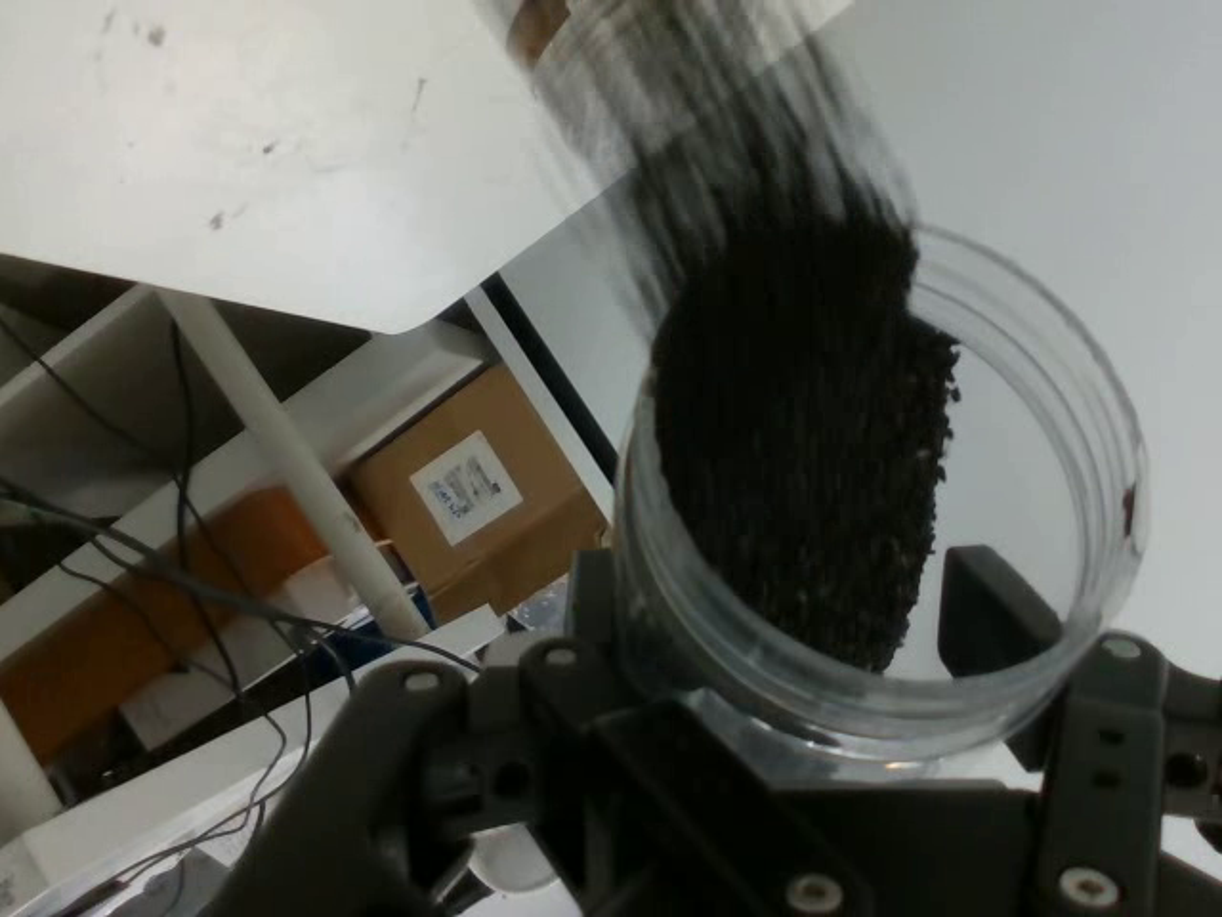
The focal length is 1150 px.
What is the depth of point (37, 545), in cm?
151.5
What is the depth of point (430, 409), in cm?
128.8
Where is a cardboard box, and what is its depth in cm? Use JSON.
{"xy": [478, 497], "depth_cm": 127.8}
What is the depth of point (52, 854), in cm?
61.1
